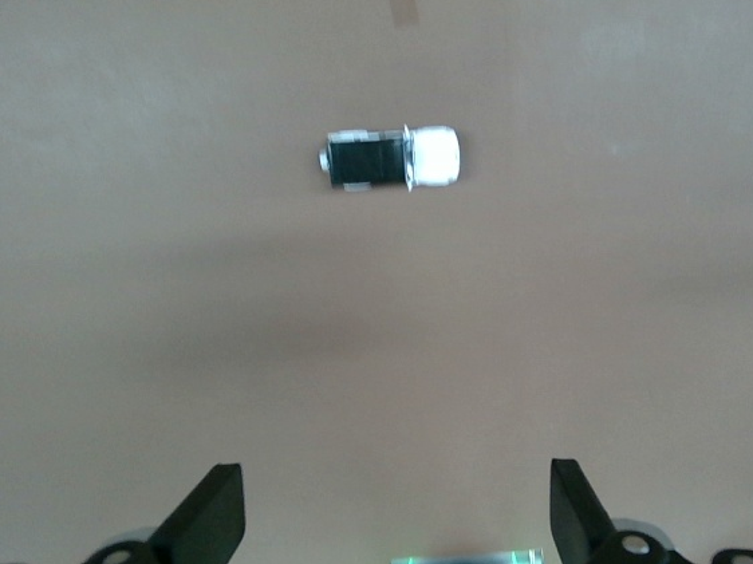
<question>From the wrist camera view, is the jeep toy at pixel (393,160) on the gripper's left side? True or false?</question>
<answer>True.</answer>
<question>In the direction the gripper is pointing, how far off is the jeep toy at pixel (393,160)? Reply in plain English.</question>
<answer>Projected onto the approach axis, the distance from the fingertips to the jeep toy at pixel (393,160) comes to 34.5 cm.</answer>
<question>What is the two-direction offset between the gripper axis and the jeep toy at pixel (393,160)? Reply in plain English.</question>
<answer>To center the jeep toy at pixel (393,160) on the tool axis, the gripper moves 2.8 cm to the left and 14.2 cm up.</answer>
